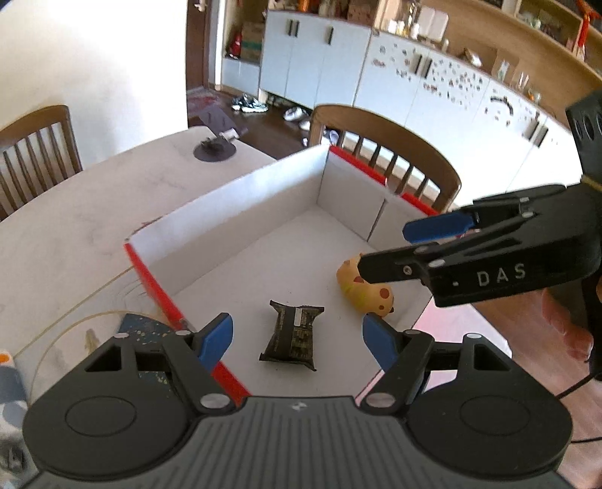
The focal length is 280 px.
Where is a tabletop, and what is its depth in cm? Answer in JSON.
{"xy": [82, 210], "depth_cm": 36.0}
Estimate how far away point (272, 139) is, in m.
2.064
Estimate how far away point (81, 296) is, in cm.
27.3
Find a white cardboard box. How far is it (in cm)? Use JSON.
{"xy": [240, 196], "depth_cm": 29.4}
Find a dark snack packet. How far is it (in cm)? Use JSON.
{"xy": [294, 334], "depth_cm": 26.3}
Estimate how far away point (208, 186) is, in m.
0.434
